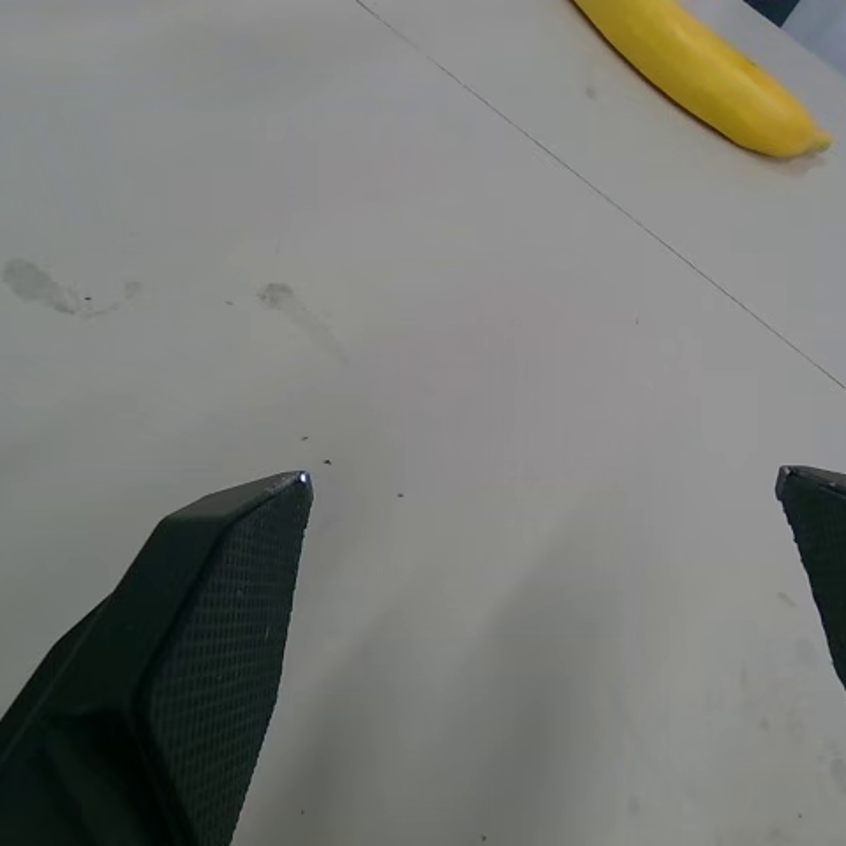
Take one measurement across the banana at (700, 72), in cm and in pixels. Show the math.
Actual size ~ 3.7 cm
Edges: (677, 103), (724, 41)
Apparent size = sqrt((724 - 677)**2 + (103 - 41)**2) = 78 px
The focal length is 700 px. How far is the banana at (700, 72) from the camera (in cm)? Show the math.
Distance = focal length * actual size / apparent size = 700 * 3.7 / 78 = 33.2 cm
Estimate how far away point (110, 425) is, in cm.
14.0
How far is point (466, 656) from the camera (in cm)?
14.2
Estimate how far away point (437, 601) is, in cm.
14.6
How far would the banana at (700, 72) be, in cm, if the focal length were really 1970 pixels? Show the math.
Distance = focal length * actual size / apparent size = 1970 * 3.7 / 78 = 93.4 cm
